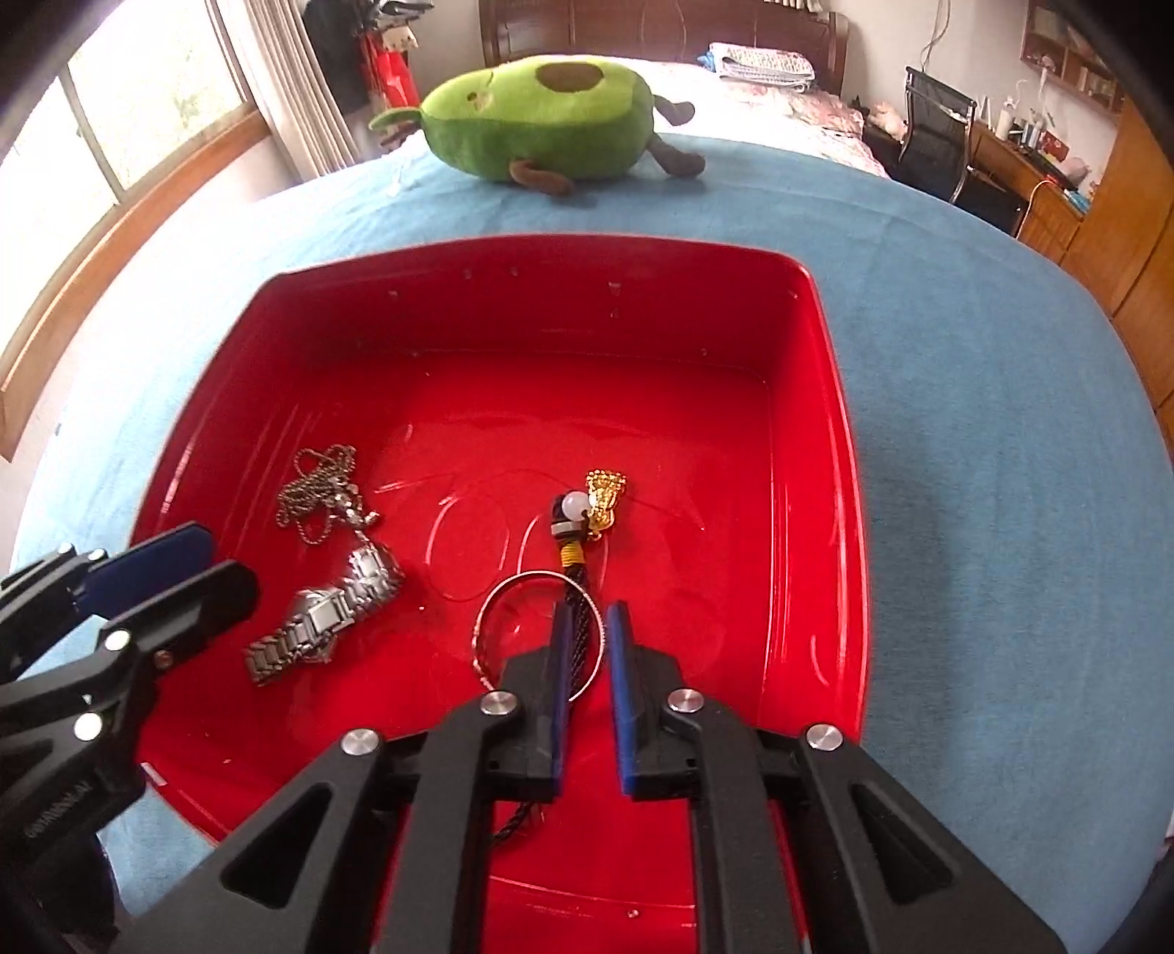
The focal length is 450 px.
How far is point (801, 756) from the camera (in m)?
0.064
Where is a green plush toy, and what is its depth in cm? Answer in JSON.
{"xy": [544, 124], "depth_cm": 22.8}
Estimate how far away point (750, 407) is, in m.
0.188
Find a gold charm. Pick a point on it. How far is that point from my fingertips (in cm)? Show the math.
Where the fingertips would meet: pixel (590, 625), depth ≈ 12.9 cm
Gold charm: pixel (605, 485), depth ≈ 17.2 cm
Forward = object depth - fingertip depth = 17.2 - 12.9 = 4.3 cm
Right of the fingertips ≈ 0.6 cm
Down from the fingertips ≈ -4.3 cm
Total distance = √(forward² + right² + down²) = √(4.3² + 0.6² + (-4.3)²) = 6.1 cm
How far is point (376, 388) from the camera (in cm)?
21.3
